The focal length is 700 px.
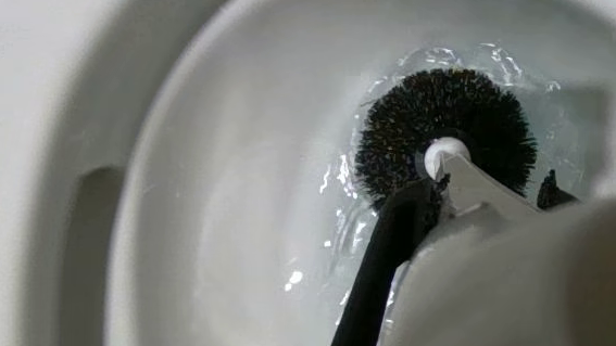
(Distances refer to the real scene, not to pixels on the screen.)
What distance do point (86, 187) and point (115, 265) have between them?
1.53 inches

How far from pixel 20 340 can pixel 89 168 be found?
68 mm

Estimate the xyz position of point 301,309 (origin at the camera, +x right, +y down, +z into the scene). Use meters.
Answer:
(-0.003, 0.069, 0.353)

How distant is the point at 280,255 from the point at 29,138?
0.437 feet

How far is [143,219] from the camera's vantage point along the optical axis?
308 millimetres

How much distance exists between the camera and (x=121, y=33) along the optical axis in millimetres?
266

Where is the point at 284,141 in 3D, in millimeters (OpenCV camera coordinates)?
(-10, -15, 348)

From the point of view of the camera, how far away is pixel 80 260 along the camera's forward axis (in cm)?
29.2

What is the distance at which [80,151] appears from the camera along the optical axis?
277 millimetres

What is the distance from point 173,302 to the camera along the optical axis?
327 millimetres

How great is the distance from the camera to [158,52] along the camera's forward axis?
0.932 feet

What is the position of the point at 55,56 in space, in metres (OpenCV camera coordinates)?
(-0.084, -0.038, 0.256)

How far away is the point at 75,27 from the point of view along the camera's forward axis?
0.254 meters

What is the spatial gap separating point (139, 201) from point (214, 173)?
0.123ft

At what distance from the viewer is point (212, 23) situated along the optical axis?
0.294 meters

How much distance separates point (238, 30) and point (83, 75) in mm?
67

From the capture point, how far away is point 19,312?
27.0cm
